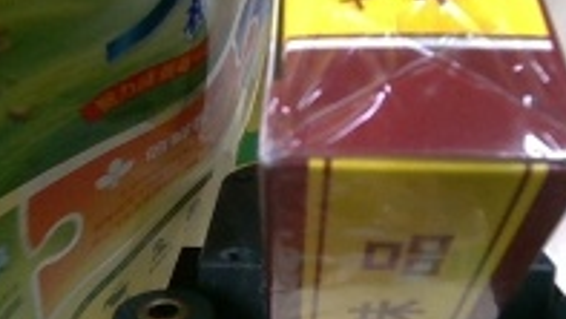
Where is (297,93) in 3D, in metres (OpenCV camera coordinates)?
(0.001, -0.005, 0.049)

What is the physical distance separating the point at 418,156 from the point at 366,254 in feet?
0.041

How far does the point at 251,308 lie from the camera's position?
77 mm

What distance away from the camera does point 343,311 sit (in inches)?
2.47

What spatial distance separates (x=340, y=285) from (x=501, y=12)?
29 mm

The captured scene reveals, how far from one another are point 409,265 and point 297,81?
0.065 ft

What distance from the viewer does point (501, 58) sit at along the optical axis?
5.2 cm

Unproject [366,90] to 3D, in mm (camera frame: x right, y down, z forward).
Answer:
(7, -5, 50)

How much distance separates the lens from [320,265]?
56 millimetres

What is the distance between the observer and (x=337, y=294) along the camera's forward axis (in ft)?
0.197

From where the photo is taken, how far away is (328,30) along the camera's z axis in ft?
0.176

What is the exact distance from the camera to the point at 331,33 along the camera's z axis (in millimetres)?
53

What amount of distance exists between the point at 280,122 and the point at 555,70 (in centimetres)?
2.3

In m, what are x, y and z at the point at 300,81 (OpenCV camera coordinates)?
(0.001, -0.006, 0.050)

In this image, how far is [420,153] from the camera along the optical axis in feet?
0.152

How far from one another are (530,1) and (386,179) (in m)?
0.023

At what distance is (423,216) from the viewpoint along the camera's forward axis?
5.1 centimetres

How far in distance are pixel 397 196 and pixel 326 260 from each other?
1.0cm
